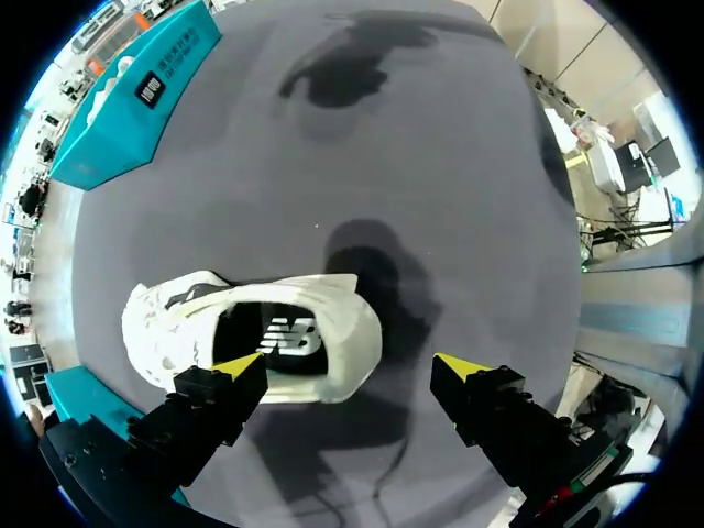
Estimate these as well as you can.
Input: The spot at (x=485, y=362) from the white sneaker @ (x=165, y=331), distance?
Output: 11.9 inches
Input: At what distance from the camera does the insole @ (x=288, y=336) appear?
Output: 6.8 inches
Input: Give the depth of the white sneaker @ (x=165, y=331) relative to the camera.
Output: 5.3 inches
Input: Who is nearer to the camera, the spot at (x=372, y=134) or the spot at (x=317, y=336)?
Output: the spot at (x=317, y=336)
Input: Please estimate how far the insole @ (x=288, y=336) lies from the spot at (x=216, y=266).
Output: 4.6 inches
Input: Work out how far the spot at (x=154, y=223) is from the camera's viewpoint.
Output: 8.8 inches
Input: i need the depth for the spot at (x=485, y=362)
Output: 8.1 inches
